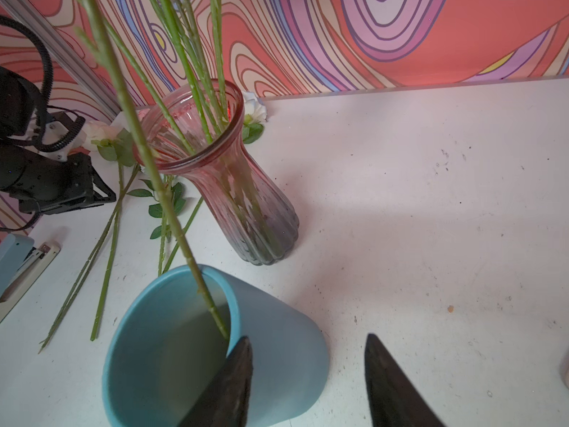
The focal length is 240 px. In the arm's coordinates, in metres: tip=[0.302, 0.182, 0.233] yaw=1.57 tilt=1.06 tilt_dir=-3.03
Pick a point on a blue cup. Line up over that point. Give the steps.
Blue cup: pixel (167, 354)
Going straight down, the gripper lands at: (344, 371)
Gap right in the picture ~ -0.096 m
Gap up in the picture ~ 0.003 m
Picture right, in the arm's axes = (cos(yaw), sin(yaw)) = (cos(1.57), sin(1.57)) = (0.001, 1.000)
Picture up, in the arm's axes = (-sin(yaw), cos(yaw)) = (-1.000, 0.001)
Move = gap right * picture right + gap up * picture up = -0.096 * (0.001, 1.000) + 0.003 * (-1.000, 0.001) = (-0.003, -0.096) m
New position = tip + move = (0.302, 0.182) + (-0.003, -0.096) = (0.299, 0.086) m
Length of the move = sqrt((-0.003)**2 + (-0.096)**2) = 0.096 m
Lined up before moving (within 0.02 m)? 0.096 >= 0.02, so no
